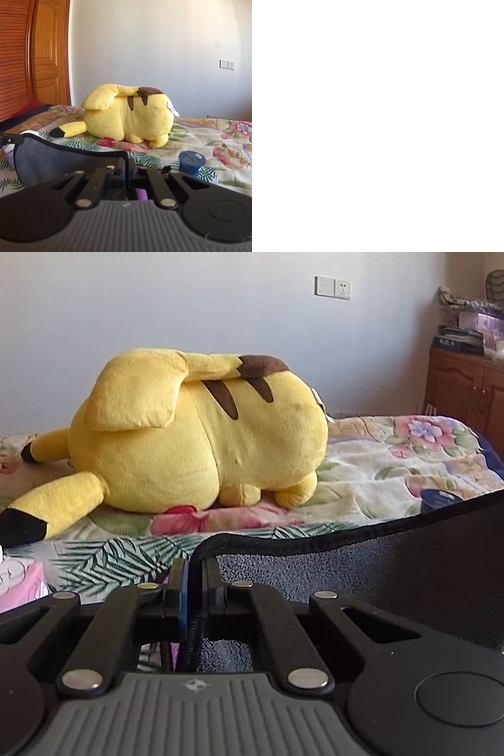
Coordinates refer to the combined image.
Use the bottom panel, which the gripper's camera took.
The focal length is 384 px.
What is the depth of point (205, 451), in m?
0.502
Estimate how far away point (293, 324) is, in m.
1.416
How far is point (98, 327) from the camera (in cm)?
132.7
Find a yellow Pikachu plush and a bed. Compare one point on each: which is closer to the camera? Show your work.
Yellow Pikachu plush: pixel (205, 441), depth: about 50.3 cm
Bed: pixel (424, 476), depth: about 63.7 cm
Comparison: 50.3 < 63.7
Closer: yellow Pikachu plush
